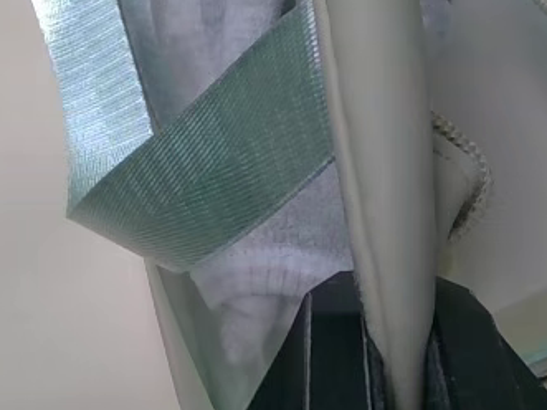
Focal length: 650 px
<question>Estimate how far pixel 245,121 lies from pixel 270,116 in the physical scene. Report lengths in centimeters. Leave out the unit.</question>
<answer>0.7</answer>
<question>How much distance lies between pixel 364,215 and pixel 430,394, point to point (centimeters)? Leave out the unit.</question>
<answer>2.0</answer>
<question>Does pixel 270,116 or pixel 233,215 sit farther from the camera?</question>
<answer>pixel 233,215</answer>
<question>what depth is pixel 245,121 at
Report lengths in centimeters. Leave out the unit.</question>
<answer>10.6</answer>
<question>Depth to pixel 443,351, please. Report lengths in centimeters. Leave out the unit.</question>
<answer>6.6</answer>
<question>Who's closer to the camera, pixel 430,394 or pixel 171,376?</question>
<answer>pixel 430,394</answer>
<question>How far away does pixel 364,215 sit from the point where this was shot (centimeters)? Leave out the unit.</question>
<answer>7.0</answer>
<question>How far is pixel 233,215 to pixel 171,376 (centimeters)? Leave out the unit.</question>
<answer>10.0</answer>
